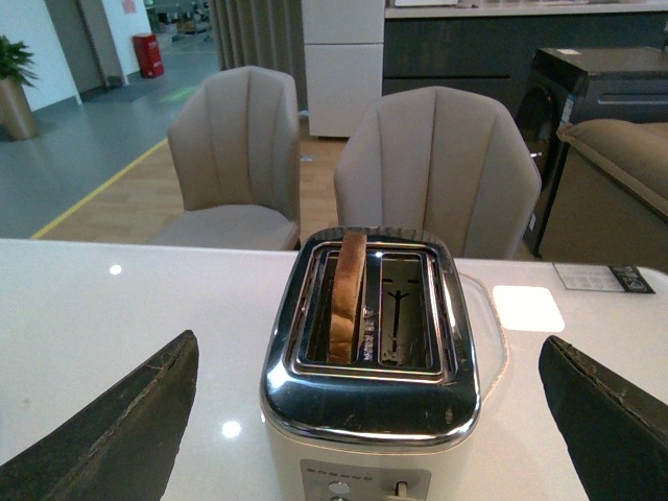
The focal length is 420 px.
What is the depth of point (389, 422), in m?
0.250
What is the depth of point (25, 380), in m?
0.527
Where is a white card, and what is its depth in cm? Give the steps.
Position in the image: (527, 307)
Edge pixels: (496, 307), (559, 310)
Size in pixels = √((559 − 496)² + (310 − 307)²) = 63 px
Real size ≈ 9.2 cm
Distance = focal length × real size / size in pixels = 420 × 9.2 / 63 = 61.3 cm
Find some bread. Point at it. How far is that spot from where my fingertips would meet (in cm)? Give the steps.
Where the fingertips would meet: at (366, 348), depth ≈ 10.0 cm
Bread: at (347, 297), depth ≈ 31.9 cm
Forward = object depth − fingertip depth = 31.9 − 10.0 = 21.9 cm
Right of the fingertips ≈ 0.2 cm
Down from the fingertips ≈ 1.0 cm
Straight-line distance = √(forward² + right² + down²) = √(21.9² + 0.2² + 1.0²) = 21.9 cm
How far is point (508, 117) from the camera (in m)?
1.011
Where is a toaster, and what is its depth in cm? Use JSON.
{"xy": [371, 419], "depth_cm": 25.3}
